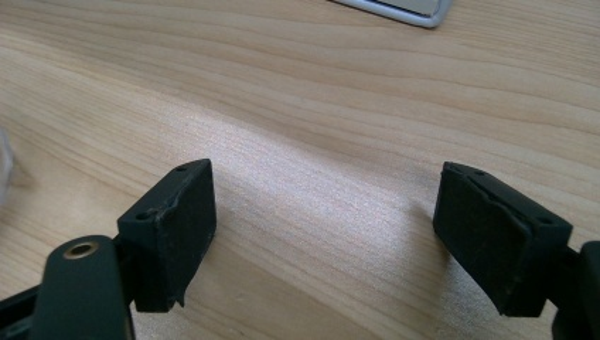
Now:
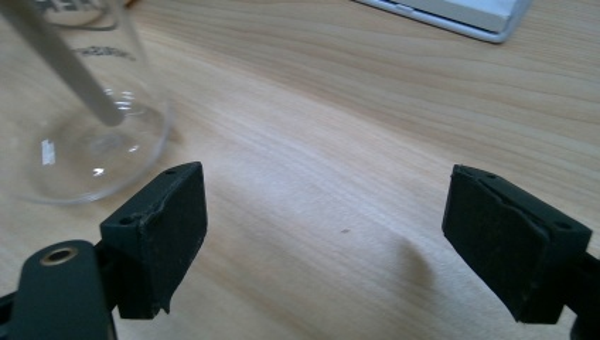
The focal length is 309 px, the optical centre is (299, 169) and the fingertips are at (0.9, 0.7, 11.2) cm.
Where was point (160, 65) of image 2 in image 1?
[16, 81]
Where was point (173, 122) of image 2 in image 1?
[25, 162]
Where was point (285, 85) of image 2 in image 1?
[176, 99]
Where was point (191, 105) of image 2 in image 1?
[53, 135]
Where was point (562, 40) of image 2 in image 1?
[500, 20]
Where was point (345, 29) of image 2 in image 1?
[255, 18]
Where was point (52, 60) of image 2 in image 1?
out of view
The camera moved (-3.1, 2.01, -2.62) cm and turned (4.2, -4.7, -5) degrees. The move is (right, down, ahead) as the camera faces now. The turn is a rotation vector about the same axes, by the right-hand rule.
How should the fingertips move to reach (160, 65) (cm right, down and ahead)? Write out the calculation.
Match in image 1: (16, 81)
Lens distortion: small
With the camera's turn undone = (16, 81) rotated by (-4.2, 4.7, 5) degrees = (71, 89)
Disparity in x = 71 − 160 = -89 px
Pixels from centre = 71 − 299 = -228 px
Depth = (focal length × move right − pixels from centre × move ahead) / disparity = (309 × (-3.1) − (-228) × (-2.62)) / (-89) = (-957.9 − 597.36) / (-89) = -1555.26 / (-89) = 17.5 cm
Right of the camera = (x − centre x) × depth / focal length = (160 − 299) × 17.5 / 309 = -7.9 cm
Down from the camera = (y − centre y) × depth / focal length = (65 − 169) × 17.5 / 309 = -5.9 cm
From the fingertips = (right, down, depth) − fingertips = (-7.9, -5.9, 17.5) − (0.9, 0.7, 11.2) = (-8.8, -6.6, 6.3) cm
Is that point where the fingertips would close? no
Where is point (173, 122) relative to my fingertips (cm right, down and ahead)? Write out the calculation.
Match in image 1: (25, 162)
Lens distortion: small
With the camera's turn undone = (25, 162) rotated by (-4.2, 4.7, 5) degrees = (68, 163)
Disparity in x = 68 − 173 = -105 px
Pixels from centre = 68 − 299 = -231 px
Depth = (focal length × move right − pixels from centre × move ahead) / disparity = (309 × (-3.1) − (-231) × (-2.62)) / (-105) = (-957.9 − 605.22) / (-105) = -1563.12 / (-105) = 14.9 cm
Right of the camera = (x − centre x) × depth / focal length = (173 − 299) × 14.9 / 309 = -6.1 cm
Down from the camera = (y − centre y) × depth / focal length = (122 − 169) × 14.9 / 309 = -2.3 cm
From the fingertips = (right, down, depth) − fingertips = (-6.1, -2.3, 14.9) − (0.9, 0.7, 11.2) = (-7.0, -3.0, 3.7) cm
Is that point where the fingertips would close? no
